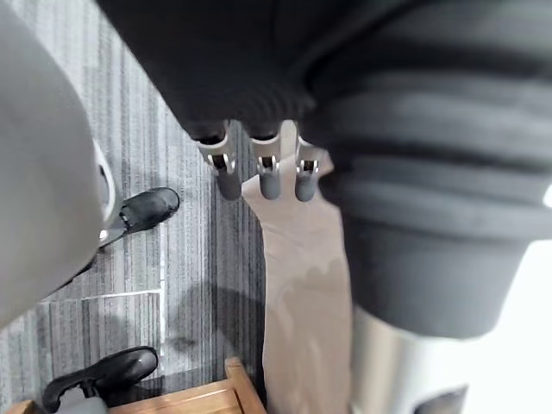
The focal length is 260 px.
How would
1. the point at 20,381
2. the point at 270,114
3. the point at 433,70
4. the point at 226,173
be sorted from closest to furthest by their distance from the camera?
1. the point at 433,70
2. the point at 270,114
3. the point at 226,173
4. the point at 20,381

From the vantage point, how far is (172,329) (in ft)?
1.992

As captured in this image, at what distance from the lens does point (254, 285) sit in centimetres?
67.8

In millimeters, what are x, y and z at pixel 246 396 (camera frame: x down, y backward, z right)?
(395, -571, -81)

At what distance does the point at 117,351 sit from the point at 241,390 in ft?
0.938

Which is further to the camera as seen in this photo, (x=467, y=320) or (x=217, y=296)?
(x=217, y=296)

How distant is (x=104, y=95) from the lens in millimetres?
561

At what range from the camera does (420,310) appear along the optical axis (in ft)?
0.208

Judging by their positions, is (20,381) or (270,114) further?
(20,381)

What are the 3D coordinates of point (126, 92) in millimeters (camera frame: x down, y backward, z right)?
(-269, -575, -345)

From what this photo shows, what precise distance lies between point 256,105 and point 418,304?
67mm

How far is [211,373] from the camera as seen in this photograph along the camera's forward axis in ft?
2.083

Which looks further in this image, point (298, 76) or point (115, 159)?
point (115, 159)

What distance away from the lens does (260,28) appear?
0.053m

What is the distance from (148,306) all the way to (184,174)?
31.2 centimetres

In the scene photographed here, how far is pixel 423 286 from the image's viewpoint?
0.062 metres

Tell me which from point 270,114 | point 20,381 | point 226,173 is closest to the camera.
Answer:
point 270,114

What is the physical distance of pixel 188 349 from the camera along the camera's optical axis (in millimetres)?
618

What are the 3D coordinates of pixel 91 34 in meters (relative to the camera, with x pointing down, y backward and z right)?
(-0.385, -0.553, -0.408)

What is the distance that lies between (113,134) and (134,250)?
25.8cm

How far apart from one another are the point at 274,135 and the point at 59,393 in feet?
2.267

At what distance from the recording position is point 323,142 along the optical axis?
0.066 metres

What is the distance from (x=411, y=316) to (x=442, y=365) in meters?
0.016
